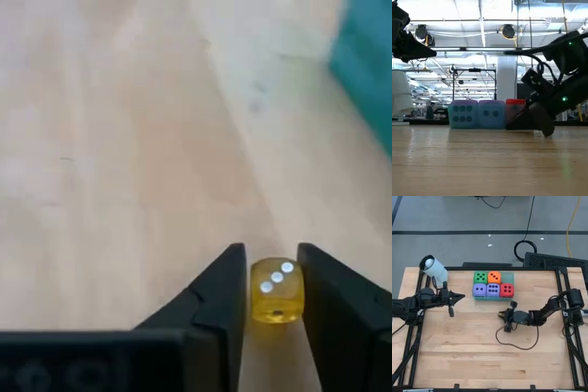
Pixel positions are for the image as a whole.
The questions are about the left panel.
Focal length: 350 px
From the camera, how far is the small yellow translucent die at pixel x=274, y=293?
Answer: Around 9.1 centimeters.
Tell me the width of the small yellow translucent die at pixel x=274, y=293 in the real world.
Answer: Around 1.4 centimeters.
